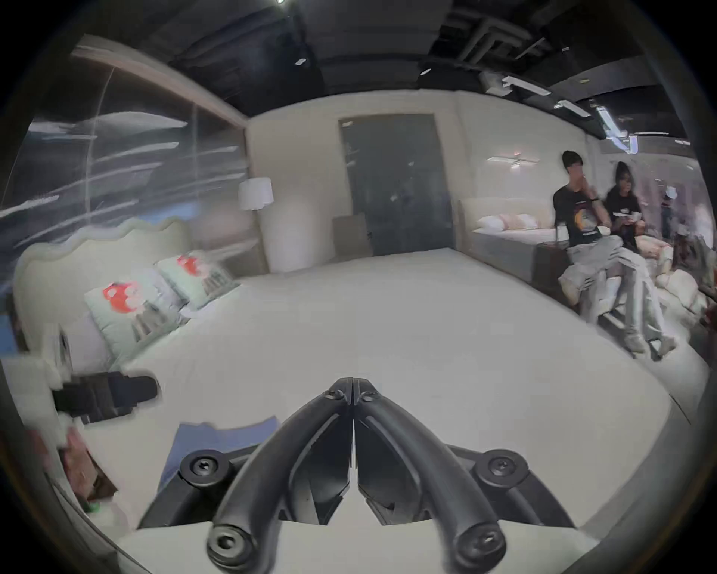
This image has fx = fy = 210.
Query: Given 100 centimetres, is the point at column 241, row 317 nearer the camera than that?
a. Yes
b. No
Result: a
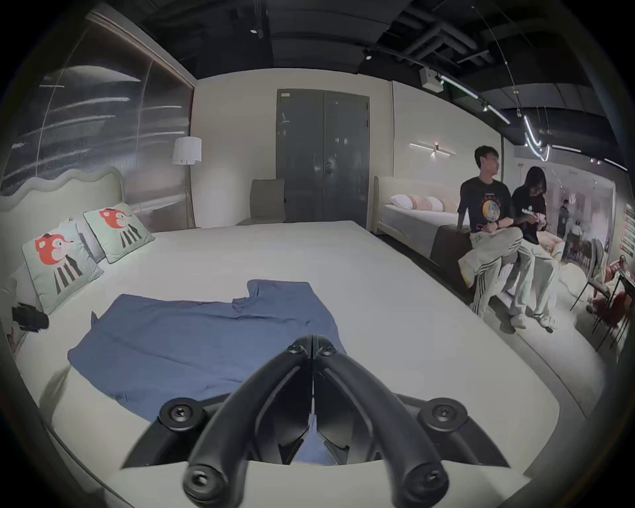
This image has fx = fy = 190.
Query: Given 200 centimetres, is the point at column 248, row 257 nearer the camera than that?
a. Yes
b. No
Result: a
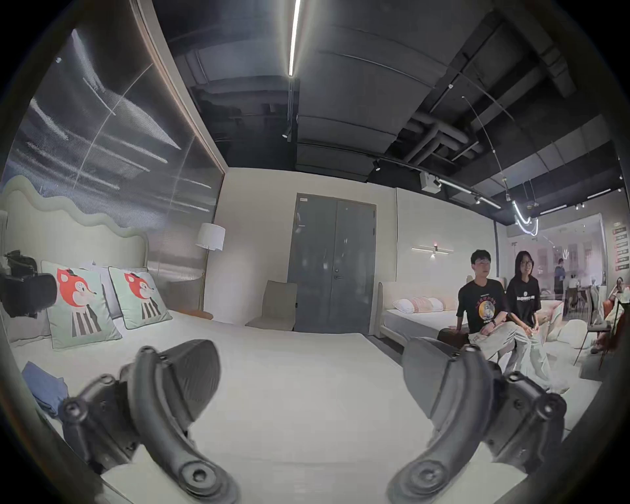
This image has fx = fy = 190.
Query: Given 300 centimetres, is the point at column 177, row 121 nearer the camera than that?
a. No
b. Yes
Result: b
